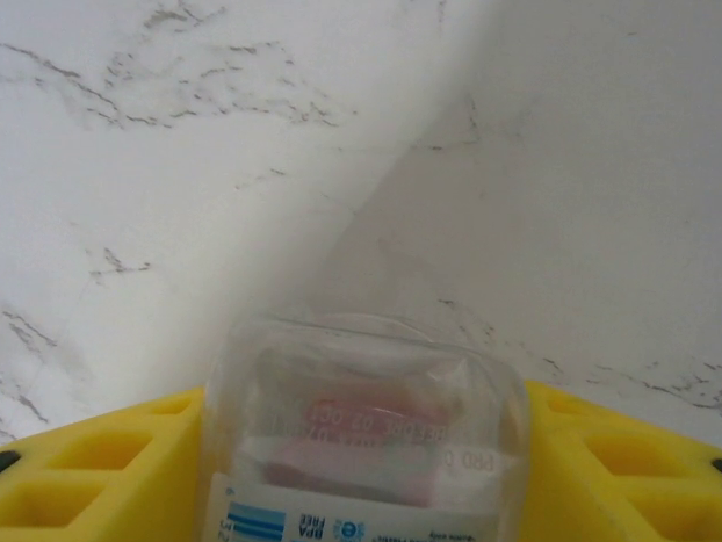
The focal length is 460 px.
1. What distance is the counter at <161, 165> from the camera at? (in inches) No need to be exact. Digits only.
4
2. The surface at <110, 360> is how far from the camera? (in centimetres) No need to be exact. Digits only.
11
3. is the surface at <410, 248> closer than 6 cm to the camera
No
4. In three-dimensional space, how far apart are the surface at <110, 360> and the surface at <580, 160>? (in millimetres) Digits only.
127
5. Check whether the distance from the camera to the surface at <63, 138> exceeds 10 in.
No
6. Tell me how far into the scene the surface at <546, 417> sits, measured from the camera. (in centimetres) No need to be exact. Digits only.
8
